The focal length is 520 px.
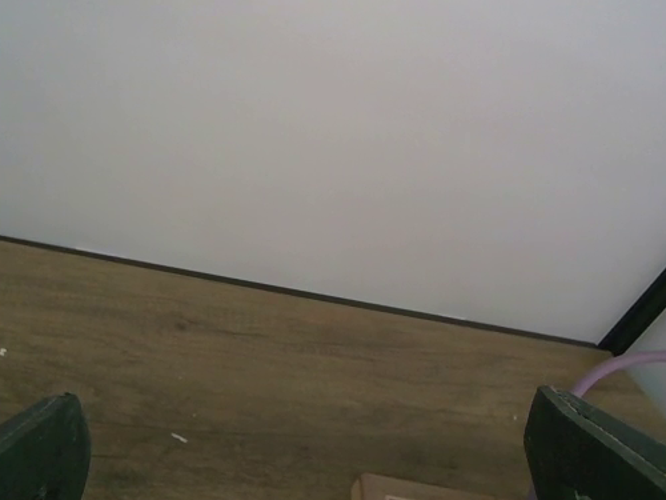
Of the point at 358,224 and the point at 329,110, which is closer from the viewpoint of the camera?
the point at 329,110

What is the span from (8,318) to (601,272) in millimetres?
844

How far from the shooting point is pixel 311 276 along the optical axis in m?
0.749

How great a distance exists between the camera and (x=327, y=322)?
2.277 feet

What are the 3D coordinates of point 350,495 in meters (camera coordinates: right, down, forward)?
(0.016, 0.229, 0.493)

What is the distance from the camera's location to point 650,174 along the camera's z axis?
0.771m

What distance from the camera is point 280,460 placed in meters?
0.495

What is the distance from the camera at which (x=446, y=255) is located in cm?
77.8

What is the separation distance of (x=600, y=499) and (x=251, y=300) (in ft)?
2.005

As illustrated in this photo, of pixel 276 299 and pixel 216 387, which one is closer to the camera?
pixel 216 387

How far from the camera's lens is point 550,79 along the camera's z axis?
0.649 m

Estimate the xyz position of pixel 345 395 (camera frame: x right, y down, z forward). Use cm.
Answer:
(1.4, 16.4, 59.8)

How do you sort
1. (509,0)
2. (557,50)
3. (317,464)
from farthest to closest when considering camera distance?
(557,50) → (509,0) → (317,464)

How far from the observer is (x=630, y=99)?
0.689 meters

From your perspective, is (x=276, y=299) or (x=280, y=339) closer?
(x=280, y=339)

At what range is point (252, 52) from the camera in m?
0.554

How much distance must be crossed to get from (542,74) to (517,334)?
0.444 meters

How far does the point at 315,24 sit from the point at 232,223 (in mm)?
264

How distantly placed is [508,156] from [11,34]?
0.598 meters

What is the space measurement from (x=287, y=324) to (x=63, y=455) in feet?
1.897

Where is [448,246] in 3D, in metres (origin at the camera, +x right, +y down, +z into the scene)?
(0.167, -0.006, 0.769)

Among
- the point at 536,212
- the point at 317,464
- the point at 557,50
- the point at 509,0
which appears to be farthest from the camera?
the point at 536,212

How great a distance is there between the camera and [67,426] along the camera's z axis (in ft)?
0.284
